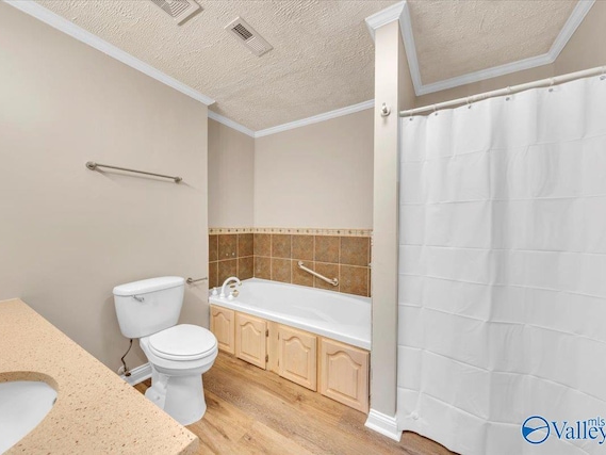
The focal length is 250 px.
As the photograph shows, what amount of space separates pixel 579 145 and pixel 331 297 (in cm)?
201

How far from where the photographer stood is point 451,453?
1.42 metres

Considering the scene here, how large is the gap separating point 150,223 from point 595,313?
2558 mm

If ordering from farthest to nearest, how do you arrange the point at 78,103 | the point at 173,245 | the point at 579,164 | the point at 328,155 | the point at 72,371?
the point at 328,155
the point at 173,245
the point at 78,103
the point at 579,164
the point at 72,371

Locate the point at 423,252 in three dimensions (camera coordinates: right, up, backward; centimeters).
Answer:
(66, -14, -145)

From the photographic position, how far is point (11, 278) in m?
1.29

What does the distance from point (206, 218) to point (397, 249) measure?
171cm

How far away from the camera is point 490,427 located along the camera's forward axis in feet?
4.27

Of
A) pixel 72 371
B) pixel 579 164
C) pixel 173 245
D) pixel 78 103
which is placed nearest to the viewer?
pixel 72 371

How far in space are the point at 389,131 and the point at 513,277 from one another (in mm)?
969

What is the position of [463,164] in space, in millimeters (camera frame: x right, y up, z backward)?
(819, 322, -1348)

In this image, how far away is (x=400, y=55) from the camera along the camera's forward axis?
60.5 inches

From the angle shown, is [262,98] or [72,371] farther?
[262,98]

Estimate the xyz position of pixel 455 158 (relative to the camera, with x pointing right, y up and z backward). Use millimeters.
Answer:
(788, 361, -1368)

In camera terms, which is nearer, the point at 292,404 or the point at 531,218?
the point at 531,218

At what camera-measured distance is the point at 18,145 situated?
4.31 ft

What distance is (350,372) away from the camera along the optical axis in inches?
67.7

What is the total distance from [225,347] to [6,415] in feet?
5.90

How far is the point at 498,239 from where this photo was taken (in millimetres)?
1287

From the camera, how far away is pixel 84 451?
16.8 inches

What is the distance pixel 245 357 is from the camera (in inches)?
87.4

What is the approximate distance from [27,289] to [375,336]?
6.63ft

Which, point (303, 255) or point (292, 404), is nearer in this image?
point (292, 404)
